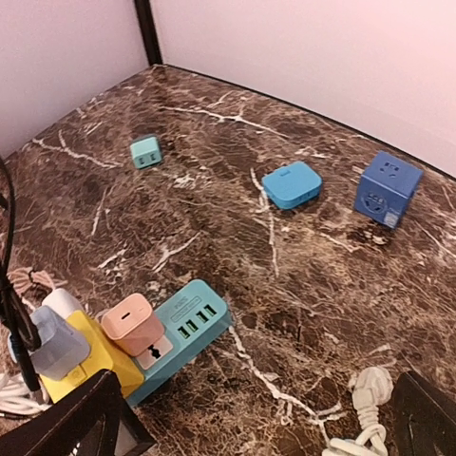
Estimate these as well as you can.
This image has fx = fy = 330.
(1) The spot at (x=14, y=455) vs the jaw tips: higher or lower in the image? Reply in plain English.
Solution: In the image, the spot at (x=14, y=455) appears lower than the jaw tips.
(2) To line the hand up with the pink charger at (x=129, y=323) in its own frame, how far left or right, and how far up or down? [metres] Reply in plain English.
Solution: The sideways and vertical offset from the gripper's axis to the pink charger at (x=129, y=323) is 0.100 m left and 0.080 m down.
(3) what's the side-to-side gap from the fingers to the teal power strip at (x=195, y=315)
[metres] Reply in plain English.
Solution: For the teal power strip at (x=195, y=315): 0.057 m left.
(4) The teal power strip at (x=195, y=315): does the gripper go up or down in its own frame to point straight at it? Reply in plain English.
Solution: For pointing at the teal power strip at (x=195, y=315), the required vertical shift in gripper coordinates is down.
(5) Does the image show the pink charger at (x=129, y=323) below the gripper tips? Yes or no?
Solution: No.
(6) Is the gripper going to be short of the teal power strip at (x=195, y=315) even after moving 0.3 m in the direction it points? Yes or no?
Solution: no
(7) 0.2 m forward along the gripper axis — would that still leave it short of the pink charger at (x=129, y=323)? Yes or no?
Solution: no
